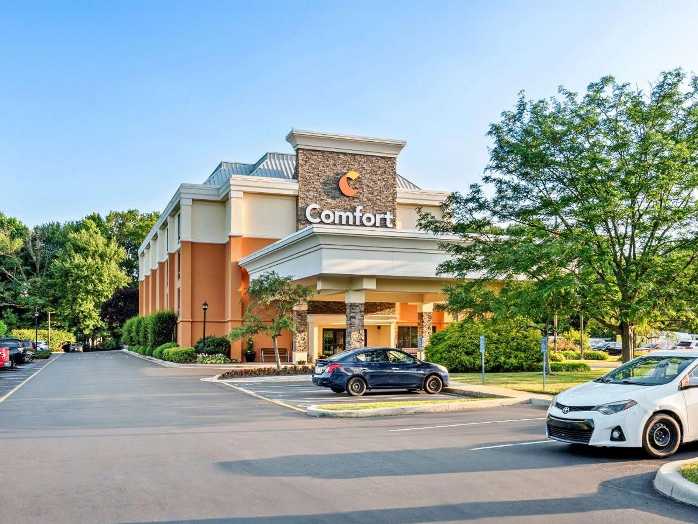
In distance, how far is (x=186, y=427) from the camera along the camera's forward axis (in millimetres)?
14211

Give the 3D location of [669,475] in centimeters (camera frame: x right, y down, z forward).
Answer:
(382, 254, 827)

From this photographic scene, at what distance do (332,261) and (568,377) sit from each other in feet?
35.9

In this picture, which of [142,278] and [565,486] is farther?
[142,278]

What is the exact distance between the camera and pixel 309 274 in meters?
32.1

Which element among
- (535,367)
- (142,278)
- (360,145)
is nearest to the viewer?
(535,367)

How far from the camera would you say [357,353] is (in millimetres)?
21274

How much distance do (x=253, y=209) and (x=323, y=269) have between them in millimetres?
15722

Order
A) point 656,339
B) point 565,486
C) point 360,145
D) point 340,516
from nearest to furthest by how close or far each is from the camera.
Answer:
point 340,516
point 565,486
point 360,145
point 656,339

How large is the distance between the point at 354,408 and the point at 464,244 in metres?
13.3

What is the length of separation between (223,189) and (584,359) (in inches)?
1033

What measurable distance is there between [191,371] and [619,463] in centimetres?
2904

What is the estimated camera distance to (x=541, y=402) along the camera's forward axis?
1803cm

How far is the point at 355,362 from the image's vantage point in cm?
2099

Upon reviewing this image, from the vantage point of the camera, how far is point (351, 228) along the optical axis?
30.7 meters

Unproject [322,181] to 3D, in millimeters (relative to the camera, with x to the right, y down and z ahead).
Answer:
(-1644, -4935, 42725)

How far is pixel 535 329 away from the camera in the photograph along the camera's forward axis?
31.9m

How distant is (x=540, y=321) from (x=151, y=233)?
48.6 meters

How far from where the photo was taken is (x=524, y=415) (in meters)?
15.9

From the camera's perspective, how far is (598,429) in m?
10.0

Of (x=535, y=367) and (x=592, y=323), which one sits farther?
(x=535, y=367)

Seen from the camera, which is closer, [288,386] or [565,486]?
[565,486]

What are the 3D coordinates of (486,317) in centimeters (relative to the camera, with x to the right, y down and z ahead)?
(601, 240, 3040)
